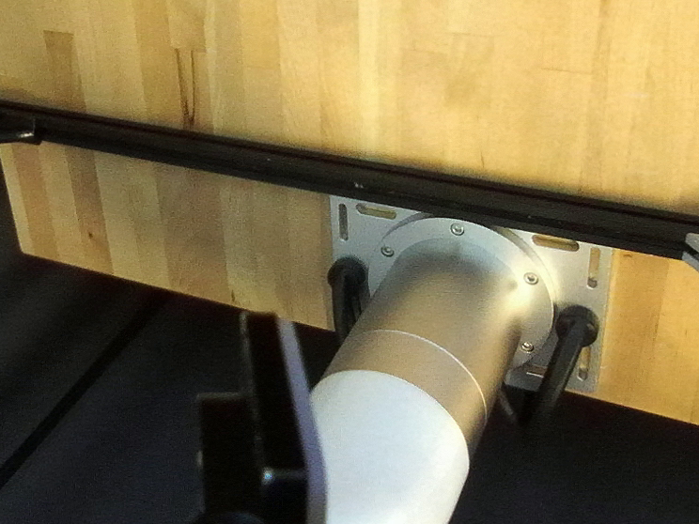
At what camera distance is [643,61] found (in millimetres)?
608

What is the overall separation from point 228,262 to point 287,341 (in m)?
0.726

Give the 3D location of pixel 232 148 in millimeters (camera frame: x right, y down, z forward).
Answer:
(-92, -89, 766)

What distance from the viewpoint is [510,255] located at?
60.2 centimetres

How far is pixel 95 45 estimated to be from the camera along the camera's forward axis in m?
0.776

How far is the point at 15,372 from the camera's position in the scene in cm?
121.3

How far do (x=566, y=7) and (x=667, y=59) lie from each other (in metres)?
0.065

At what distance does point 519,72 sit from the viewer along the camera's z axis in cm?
64.4

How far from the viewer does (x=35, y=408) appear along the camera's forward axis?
1.261 meters

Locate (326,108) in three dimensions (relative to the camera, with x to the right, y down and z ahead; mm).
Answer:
(-17, -112, 720)

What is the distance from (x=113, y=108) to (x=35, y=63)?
8.3cm

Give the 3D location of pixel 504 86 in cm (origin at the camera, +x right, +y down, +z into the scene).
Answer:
(9.9, -11.4, 65.4)

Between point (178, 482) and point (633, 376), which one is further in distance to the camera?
point (178, 482)

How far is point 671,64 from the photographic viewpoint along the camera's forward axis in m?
0.598

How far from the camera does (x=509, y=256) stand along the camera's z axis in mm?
602

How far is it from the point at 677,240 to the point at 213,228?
0.366 m

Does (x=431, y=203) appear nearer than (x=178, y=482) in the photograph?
Yes

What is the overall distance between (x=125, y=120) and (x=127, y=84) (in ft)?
0.122

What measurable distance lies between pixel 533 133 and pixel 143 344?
0.857 m

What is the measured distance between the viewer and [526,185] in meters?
0.658
